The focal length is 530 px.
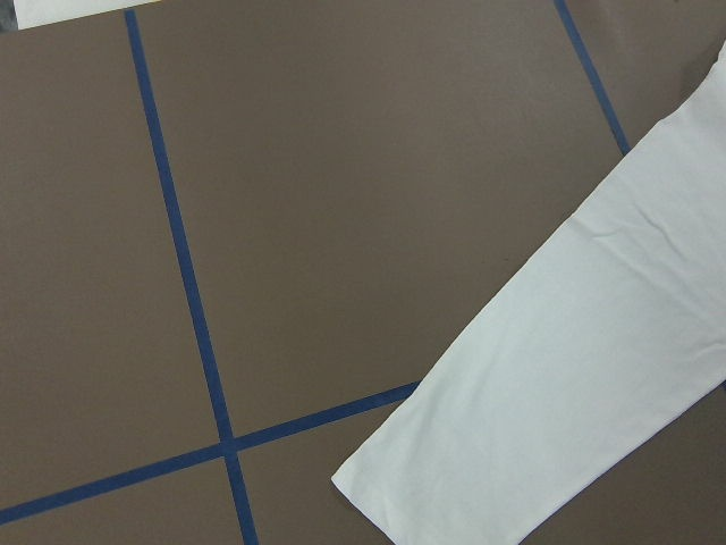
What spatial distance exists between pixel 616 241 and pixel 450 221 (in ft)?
0.477

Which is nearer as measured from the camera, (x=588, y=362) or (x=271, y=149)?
(x=588, y=362)

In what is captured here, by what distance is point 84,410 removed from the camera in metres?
0.398

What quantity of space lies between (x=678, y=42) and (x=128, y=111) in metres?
0.523

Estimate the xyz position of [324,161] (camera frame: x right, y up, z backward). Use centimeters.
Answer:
(-3.4, 9.9, -46.0)

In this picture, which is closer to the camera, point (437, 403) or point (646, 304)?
point (437, 403)

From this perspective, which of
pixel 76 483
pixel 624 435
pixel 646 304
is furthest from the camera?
pixel 646 304

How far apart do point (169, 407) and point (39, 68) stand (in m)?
0.321

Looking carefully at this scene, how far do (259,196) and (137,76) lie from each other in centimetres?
15.8

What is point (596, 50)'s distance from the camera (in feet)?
1.657

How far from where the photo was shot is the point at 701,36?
517 millimetres

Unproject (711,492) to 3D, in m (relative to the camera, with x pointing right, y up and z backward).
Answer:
(0.273, -0.170, -0.411)

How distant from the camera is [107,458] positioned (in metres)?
0.391

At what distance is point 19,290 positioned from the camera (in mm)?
417

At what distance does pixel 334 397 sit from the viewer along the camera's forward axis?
41.2 cm

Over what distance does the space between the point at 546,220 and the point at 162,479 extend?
0.372 metres

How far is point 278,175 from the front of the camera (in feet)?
1.488

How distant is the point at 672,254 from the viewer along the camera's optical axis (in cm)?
45.8

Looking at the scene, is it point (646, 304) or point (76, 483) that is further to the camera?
point (646, 304)

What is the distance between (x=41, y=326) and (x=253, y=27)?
31.7 centimetres

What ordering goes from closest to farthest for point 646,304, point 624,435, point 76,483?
point 76,483, point 624,435, point 646,304

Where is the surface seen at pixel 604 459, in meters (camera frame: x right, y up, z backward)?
(0.188, -0.144, -0.412)

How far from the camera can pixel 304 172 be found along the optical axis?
456mm
